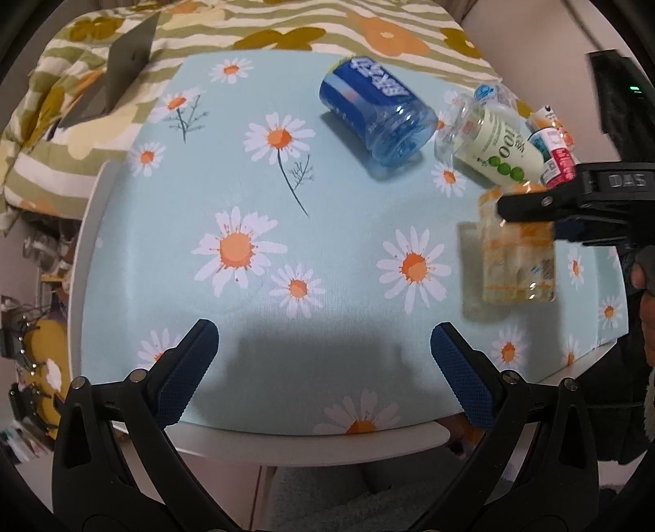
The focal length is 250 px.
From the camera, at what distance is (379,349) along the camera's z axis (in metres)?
0.166

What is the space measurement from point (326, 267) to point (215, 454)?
148mm

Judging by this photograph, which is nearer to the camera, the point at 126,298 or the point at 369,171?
the point at 126,298

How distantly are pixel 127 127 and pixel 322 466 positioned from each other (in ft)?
2.228

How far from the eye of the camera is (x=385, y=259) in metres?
0.185

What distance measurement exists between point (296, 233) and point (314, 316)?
61mm

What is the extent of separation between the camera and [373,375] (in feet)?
0.524

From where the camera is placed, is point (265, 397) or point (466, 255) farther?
point (466, 255)

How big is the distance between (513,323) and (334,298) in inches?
7.03

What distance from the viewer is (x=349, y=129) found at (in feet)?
0.704

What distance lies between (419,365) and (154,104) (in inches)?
26.94

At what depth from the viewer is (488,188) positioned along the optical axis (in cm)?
22.3

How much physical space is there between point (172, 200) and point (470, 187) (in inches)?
10.78

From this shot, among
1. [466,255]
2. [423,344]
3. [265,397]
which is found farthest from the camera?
[466,255]

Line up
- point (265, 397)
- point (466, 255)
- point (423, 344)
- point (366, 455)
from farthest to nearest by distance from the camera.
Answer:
point (466, 255), point (423, 344), point (265, 397), point (366, 455)

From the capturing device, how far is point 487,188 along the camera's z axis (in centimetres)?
22.3

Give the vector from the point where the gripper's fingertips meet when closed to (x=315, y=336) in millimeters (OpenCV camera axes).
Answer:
(-6, 23, 33)

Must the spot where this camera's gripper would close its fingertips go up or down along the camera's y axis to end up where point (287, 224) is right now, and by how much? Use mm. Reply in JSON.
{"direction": "up", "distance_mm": 54}

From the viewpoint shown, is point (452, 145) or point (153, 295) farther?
point (452, 145)

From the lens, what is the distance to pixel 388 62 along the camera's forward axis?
1.745 ft

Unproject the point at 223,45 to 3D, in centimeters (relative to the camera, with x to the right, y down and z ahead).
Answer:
(-29.3, -59.1, 49.8)

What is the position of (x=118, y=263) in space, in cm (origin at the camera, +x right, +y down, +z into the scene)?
(-16.1, 1.0, 14.7)

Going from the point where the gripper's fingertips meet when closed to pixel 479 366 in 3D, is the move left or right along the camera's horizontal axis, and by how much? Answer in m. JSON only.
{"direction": "right", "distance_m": 0.055}

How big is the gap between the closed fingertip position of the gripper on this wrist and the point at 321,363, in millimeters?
49

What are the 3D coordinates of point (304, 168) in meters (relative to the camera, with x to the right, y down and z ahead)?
(-0.017, -0.067, 0.197)

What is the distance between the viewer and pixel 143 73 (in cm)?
44.9

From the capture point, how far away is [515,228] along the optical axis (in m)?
0.133
